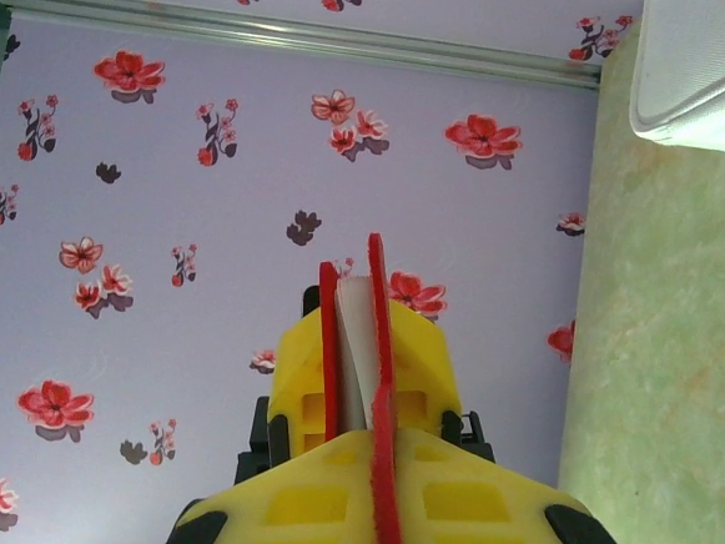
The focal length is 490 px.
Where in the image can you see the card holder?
(358, 352)

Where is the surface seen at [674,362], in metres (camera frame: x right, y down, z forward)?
(0.261, 0.076, 0.397)

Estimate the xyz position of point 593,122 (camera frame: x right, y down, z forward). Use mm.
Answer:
(360, -233, 740)

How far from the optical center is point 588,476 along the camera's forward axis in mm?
522

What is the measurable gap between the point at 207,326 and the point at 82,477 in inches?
11.67

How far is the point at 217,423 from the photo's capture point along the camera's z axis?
73.9cm

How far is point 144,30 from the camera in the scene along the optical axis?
2.630 feet

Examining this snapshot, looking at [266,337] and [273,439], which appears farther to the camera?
[266,337]

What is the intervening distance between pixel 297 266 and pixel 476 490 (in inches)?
27.34

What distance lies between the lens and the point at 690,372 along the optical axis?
37.2 cm

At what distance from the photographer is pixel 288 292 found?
751mm

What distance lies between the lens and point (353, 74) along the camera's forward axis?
78.0 cm

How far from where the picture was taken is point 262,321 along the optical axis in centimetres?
75.0

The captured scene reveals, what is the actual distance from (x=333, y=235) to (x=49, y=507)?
599 mm

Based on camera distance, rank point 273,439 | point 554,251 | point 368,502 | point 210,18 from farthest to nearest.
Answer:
point 210,18 → point 554,251 → point 273,439 → point 368,502

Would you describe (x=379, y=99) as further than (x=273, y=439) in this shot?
Yes

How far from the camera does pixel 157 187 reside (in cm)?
78.5

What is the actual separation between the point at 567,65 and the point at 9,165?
911 millimetres
